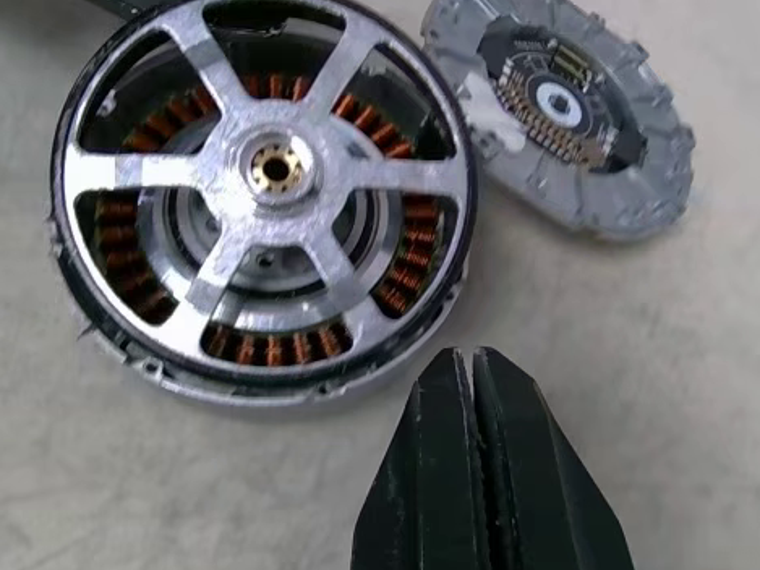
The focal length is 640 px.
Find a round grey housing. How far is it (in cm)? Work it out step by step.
Pixel: (576, 127)
Edges: (430, 8), (685, 202)
Span in the image = √((685 − 430)² + (202 − 8)²) = 320 px
Actual span ≈ 8.5 cm
Distance = focal length × actual span ÷ span in the image = 640 × 8.5 ÷ 320 = 17.0 cm
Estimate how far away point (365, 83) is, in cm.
14.0
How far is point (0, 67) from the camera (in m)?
0.161
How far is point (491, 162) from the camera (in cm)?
14.6
